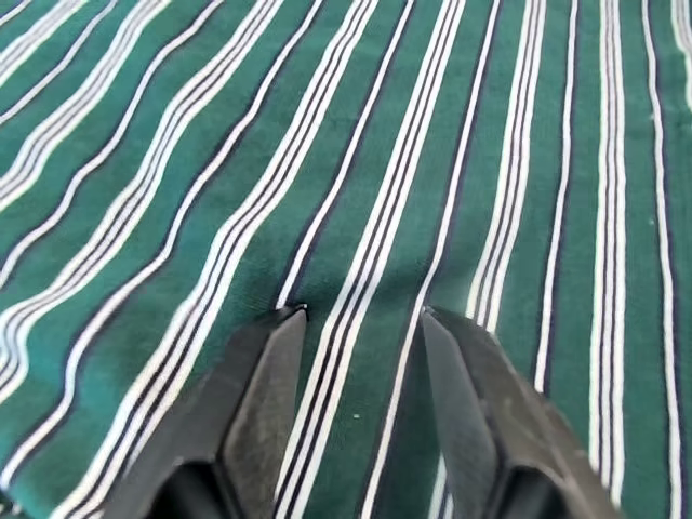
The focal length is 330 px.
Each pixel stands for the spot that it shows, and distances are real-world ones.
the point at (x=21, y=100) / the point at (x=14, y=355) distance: 0.10m
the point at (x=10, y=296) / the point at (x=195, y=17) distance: 0.13m
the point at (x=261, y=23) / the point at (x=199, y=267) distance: 0.12m
